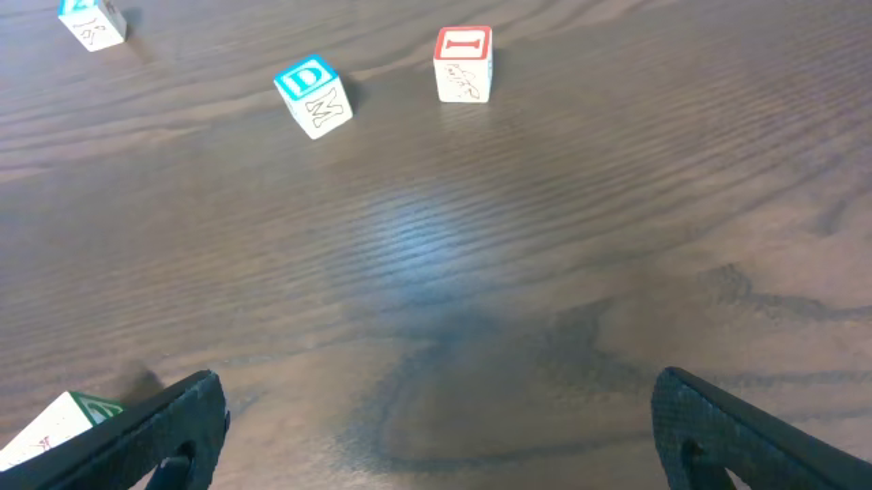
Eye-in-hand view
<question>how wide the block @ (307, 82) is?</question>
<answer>approx. 32 mm</answer>
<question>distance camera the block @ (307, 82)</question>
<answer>approx. 247 mm</answer>
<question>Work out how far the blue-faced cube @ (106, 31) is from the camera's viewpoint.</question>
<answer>approx. 340 mm</answer>
